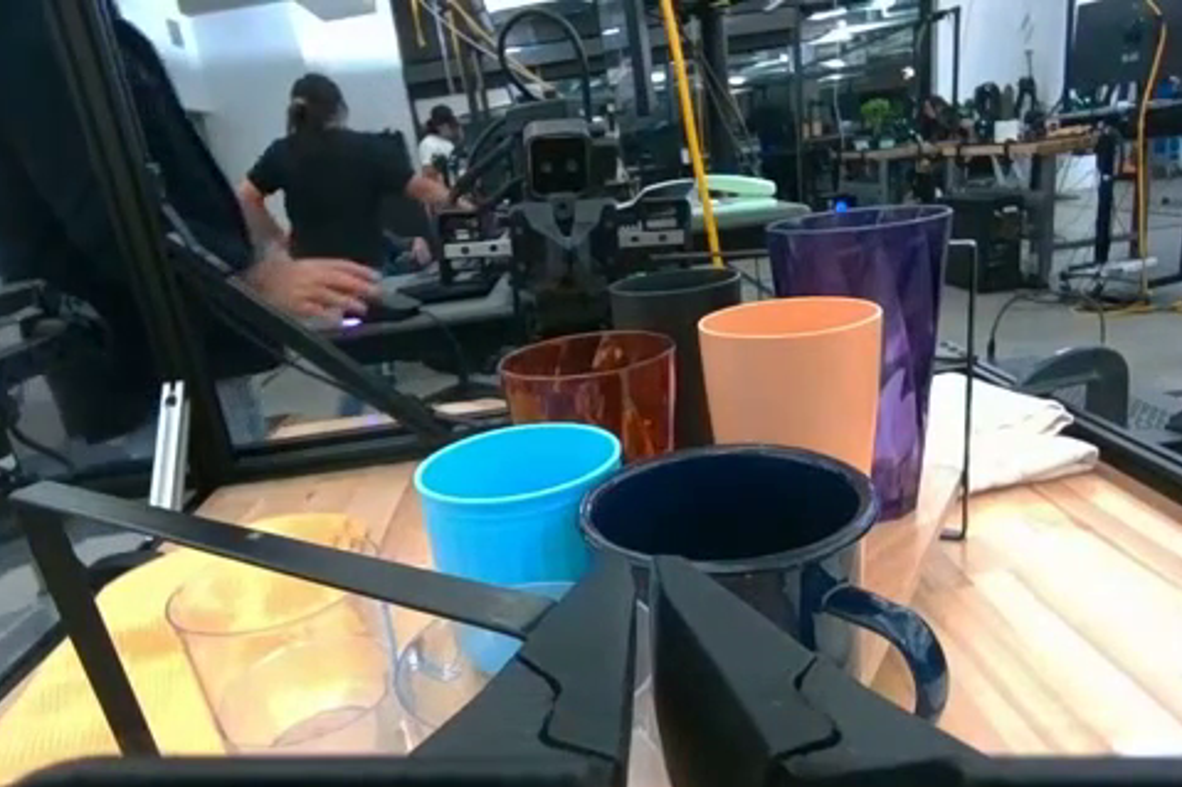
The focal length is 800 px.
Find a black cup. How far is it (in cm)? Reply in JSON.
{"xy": [758, 509], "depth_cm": 31.7}
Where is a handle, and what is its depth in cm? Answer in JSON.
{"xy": [857, 605], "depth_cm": 23.6}
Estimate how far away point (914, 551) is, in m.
0.415
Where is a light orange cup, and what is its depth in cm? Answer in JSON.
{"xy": [790, 349], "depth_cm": 31.1}
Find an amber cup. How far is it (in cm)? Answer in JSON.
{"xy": [593, 378], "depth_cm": 36.4}
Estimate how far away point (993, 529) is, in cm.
49.6
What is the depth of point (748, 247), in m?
1.181
